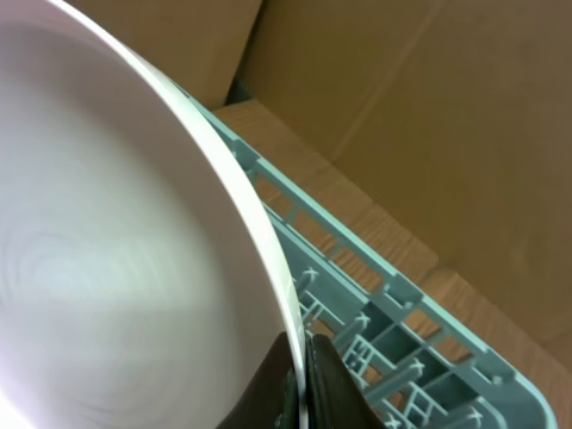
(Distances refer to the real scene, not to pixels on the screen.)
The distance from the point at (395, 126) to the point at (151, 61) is 30.5 centimeters.
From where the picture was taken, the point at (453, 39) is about 42.9 centimeters away.
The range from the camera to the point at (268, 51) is 55.6 centimeters.
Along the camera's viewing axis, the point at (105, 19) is 34.3 centimeters out.
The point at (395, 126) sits 50.5 centimeters from the camera.
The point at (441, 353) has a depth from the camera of 33.7 centimeters.
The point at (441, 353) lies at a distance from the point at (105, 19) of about 41.8 centimeters.
